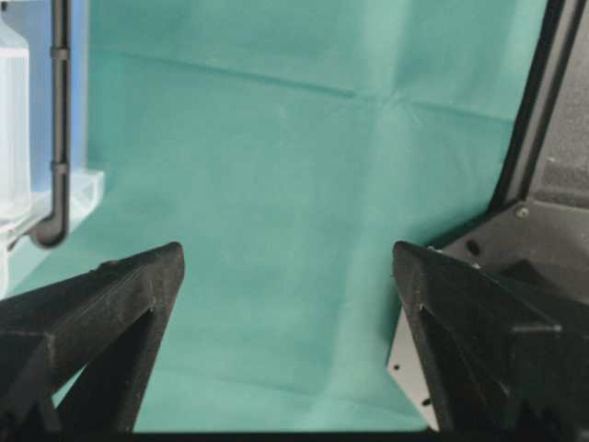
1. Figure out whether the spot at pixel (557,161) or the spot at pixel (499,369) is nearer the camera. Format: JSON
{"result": "spot at pixel (499,369)"}
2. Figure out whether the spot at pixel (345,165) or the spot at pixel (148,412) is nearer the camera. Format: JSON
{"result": "spot at pixel (345,165)"}
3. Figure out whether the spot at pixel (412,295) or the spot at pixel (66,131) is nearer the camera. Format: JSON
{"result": "spot at pixel (412,295)"}
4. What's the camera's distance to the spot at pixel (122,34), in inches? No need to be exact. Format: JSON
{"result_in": 15}
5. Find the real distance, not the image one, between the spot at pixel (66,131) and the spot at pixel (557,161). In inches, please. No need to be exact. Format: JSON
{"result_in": 12}
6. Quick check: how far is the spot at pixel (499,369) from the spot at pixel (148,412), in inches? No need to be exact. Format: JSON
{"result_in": 17}
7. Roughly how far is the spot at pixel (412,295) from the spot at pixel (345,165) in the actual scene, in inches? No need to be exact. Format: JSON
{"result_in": 10}
